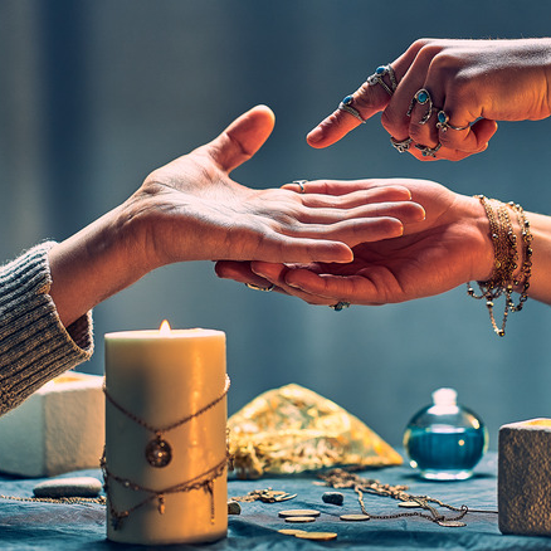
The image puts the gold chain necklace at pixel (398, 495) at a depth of 34 inches.
